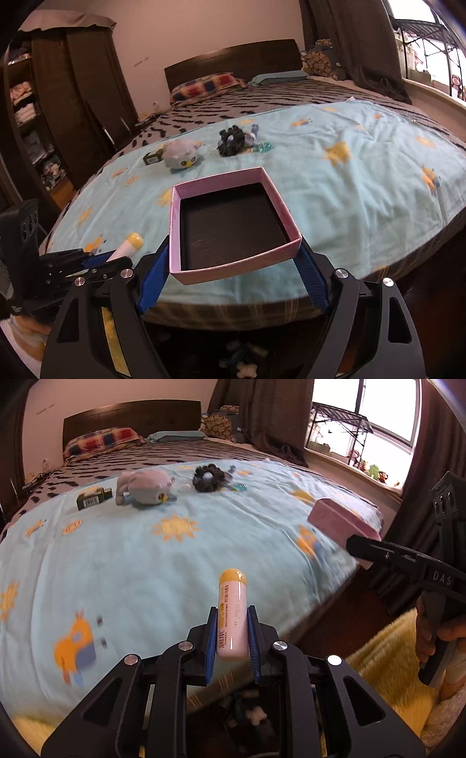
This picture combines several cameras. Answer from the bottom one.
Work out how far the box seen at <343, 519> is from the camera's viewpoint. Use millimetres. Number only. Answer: 128
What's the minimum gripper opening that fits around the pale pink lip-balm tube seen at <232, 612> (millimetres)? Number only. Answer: 18
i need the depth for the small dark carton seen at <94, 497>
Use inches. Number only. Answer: 10
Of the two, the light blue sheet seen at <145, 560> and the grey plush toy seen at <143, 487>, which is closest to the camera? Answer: light blue sheet
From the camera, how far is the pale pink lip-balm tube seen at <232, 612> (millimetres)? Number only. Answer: 108
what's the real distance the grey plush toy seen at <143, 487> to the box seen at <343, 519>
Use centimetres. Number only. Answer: 27
